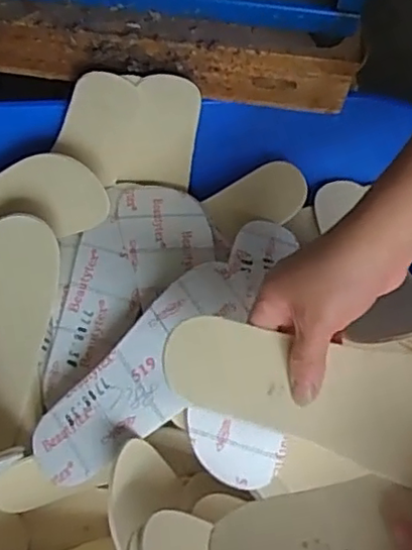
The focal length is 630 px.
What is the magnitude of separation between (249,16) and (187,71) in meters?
0.07

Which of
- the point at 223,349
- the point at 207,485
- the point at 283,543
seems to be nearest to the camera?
the point at 283,543

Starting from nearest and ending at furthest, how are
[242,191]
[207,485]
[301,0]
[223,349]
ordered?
[223,349], [301,0], [207,485], [242,191]

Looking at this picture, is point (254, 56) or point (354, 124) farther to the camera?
point (354, 124)

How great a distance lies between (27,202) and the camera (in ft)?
1.92

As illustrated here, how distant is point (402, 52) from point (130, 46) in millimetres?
1112

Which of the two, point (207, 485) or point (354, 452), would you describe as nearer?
point (354, 452)

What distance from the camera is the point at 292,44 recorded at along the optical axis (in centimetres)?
51.2

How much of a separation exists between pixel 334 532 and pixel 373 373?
99 mm

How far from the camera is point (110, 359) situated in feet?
1.71

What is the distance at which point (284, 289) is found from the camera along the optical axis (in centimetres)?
41.5

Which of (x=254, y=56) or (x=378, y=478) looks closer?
(x=378, y=478)

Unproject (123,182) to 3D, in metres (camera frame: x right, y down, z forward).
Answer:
(-0.084, -0.095, 0.629)

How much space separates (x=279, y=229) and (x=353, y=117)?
0.13m

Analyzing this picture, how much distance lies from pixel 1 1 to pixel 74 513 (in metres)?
0.46

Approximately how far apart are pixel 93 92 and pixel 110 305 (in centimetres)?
18.7

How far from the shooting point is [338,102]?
559mm

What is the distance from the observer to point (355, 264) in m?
0.39

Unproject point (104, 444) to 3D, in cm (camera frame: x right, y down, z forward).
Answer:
(-8.1, 12.9, 52.4)

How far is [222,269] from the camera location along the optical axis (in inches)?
21.58

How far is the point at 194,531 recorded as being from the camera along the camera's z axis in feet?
1.55

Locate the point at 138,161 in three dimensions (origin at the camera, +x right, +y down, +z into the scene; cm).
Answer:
(-6.7, -11.2, 60.9)

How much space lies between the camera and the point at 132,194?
60.7cm
